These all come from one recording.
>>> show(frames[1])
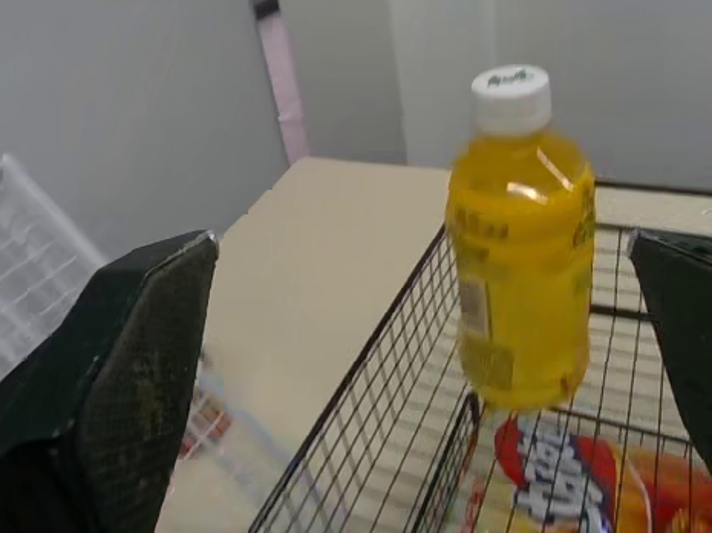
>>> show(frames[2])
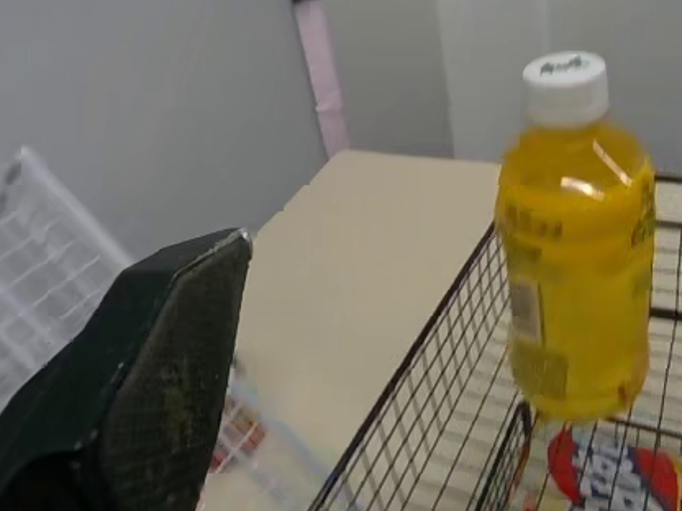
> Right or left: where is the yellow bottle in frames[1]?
right
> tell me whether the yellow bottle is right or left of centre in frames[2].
right
